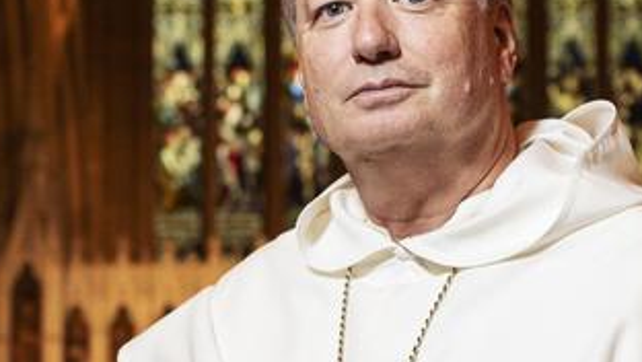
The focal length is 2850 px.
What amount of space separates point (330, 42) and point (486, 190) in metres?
0.20

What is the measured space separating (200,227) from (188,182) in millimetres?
529

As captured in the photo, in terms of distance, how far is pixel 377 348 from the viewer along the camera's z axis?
8.79 feet

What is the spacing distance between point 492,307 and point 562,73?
89.9 ft

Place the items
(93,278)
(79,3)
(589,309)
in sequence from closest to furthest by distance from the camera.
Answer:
(589,309) → (93,278) → (79,3)

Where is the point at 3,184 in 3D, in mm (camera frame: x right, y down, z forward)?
(-2855, 28, 25650)

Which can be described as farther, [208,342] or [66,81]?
[66,81]

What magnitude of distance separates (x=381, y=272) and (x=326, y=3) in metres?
0.27

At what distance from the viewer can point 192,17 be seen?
30323 mm

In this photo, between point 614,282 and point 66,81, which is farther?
point 66,81

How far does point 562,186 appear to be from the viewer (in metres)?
2.59

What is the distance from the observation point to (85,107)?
29.3 meters

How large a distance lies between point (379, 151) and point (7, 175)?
76.6ft

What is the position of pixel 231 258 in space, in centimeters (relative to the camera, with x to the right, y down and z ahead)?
(-85, 73, 2712)

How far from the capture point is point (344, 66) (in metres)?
2.62

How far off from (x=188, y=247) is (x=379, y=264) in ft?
88.4

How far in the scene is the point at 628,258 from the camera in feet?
8.26

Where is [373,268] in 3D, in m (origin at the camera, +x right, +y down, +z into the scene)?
(0.05, 0.08, 2.75)

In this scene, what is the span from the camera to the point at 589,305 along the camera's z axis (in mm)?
2501

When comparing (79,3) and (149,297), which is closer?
(149,297)

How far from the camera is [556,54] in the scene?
29923 millimetres

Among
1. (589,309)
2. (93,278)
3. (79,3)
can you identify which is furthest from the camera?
(79,3)

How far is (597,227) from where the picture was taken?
8.48 ft
